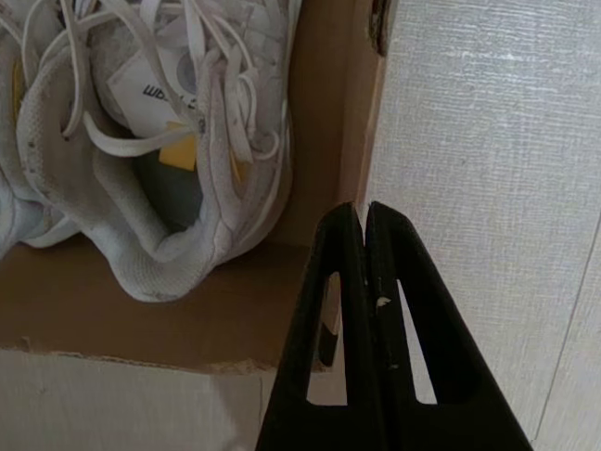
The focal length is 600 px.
The point at 236,348: more than 20 inches from the lens or not? (Y/N)
N

The point at 585,168: more than 30 inches from the lens or not? (Y/N)
N

The point at 253,265: more than 5.9 inches from the lens or not? (Y/N)
Y

